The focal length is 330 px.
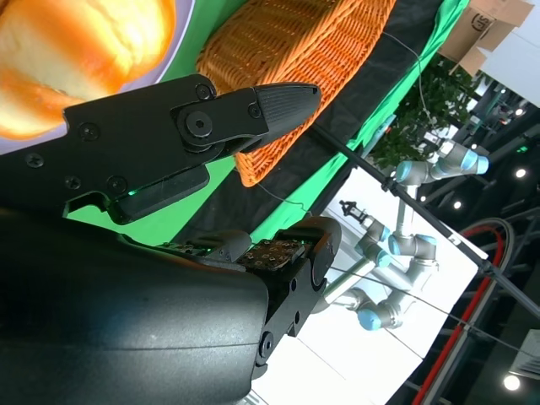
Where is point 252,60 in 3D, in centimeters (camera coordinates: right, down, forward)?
(-1.7, -11.3, 26.0)

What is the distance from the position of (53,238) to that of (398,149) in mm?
4271

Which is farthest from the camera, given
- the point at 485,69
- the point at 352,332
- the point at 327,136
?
the point at 485,69

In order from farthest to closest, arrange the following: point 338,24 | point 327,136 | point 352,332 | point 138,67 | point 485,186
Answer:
point 485,186, point 352,332, point 327,136, point 338,24, point 138,67

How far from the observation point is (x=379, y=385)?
1.837 meters

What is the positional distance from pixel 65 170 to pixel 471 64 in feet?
9.103

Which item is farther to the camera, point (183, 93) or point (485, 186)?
point (485, 186)

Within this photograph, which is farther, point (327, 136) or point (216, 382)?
point (327, 136)

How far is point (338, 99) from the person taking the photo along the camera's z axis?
1008 millimetres

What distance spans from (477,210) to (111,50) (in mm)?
5507

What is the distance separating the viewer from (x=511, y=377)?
2.614 m

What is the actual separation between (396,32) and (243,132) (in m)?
1.216

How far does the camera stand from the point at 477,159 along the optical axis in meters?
1.255

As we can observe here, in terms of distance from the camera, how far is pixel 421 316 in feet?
6.155

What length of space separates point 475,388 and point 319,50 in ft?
11.457

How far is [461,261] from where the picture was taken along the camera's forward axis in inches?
84.27

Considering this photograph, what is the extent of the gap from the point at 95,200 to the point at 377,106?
105.8 centimetres

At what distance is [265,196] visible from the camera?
0.930 metres

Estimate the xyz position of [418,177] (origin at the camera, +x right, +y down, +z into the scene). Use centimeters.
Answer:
(72.1, -12.1, 162.4)

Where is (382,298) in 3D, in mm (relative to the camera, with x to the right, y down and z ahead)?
(585, 519, 1757)

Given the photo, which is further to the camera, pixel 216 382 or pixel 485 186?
pixel 485 186

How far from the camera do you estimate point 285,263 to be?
0.113 m

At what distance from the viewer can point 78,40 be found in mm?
117
